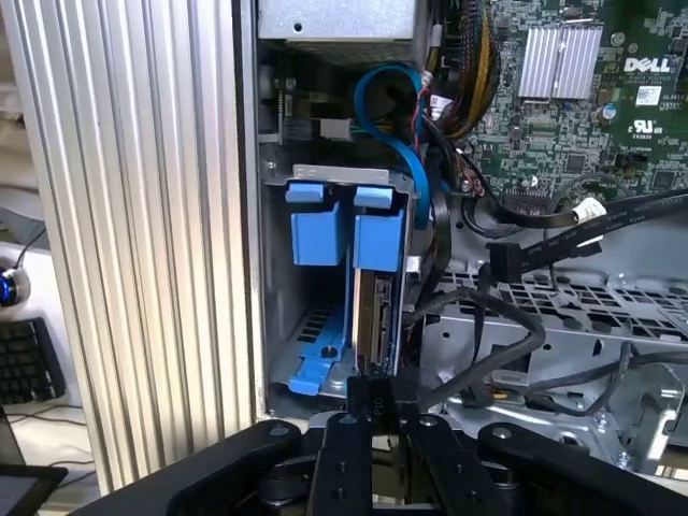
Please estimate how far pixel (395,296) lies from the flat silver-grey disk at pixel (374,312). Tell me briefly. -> About 1.3 cm, straight-line.
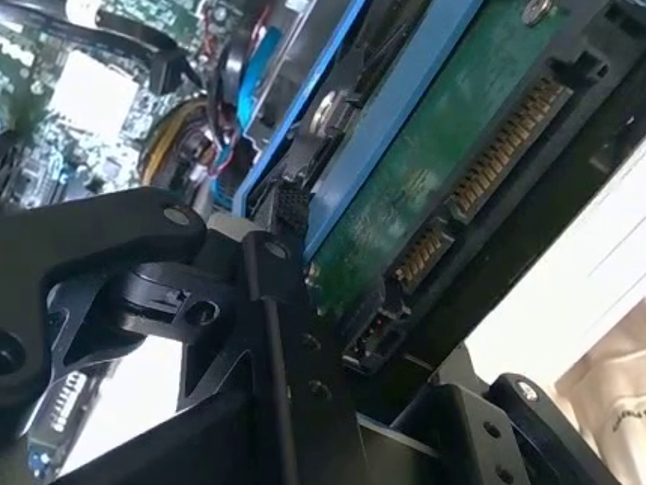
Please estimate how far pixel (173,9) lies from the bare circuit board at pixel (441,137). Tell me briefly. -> About 29.9 cm, straight-line.
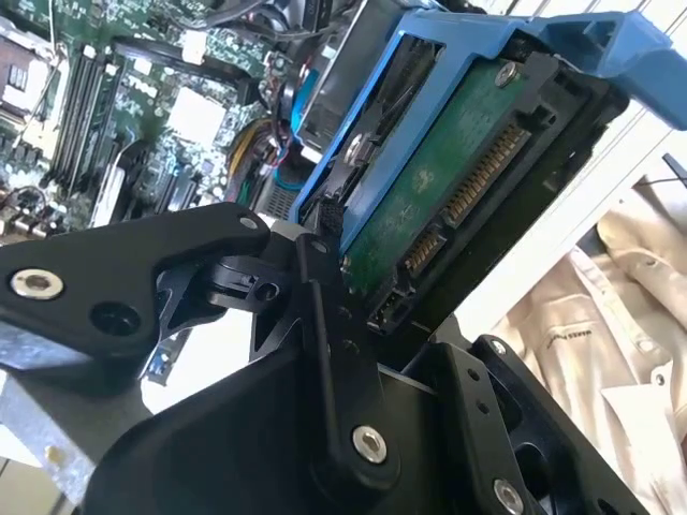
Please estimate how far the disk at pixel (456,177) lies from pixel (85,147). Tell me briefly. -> About 41.4 cm, straight-line.
